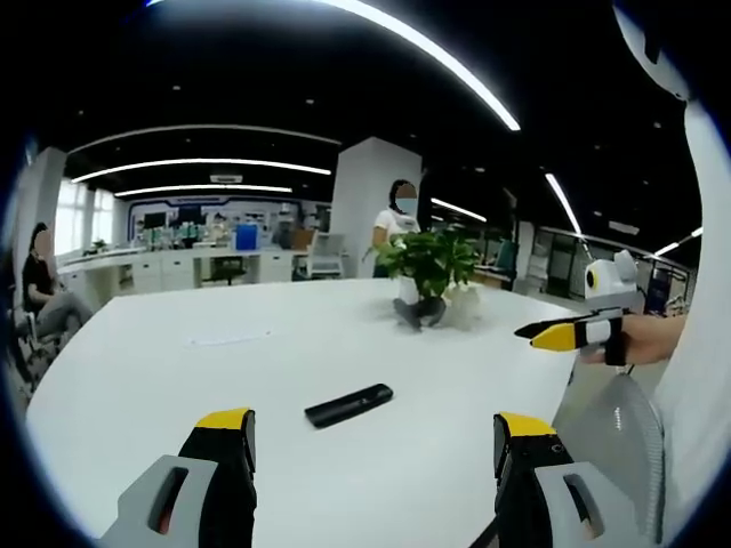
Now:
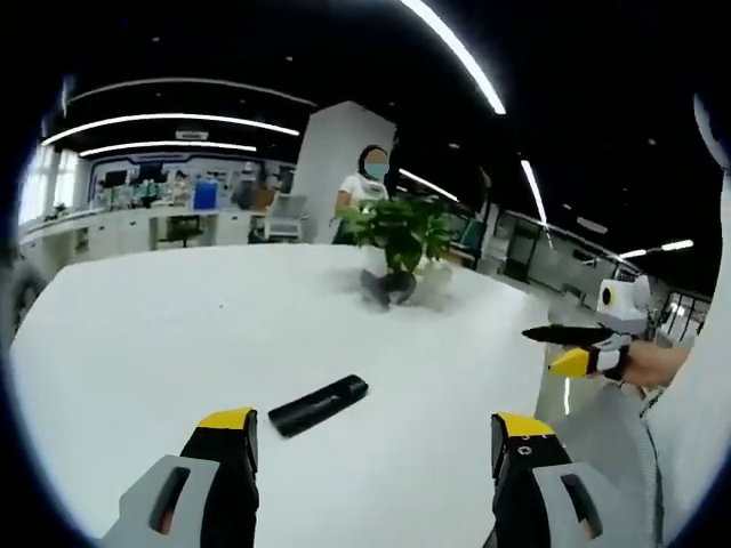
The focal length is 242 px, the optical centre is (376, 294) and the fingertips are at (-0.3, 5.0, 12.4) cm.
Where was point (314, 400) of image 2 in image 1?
[345, 401]
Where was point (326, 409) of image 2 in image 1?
[354, 409]
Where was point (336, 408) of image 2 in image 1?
[363, 408]
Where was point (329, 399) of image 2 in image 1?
[358, 401]
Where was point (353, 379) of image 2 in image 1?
[381, 387]
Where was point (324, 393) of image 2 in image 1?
[355, 397]
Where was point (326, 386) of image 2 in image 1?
[356, 391]
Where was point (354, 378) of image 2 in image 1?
[382, 386]
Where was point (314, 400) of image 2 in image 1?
[345, 401]
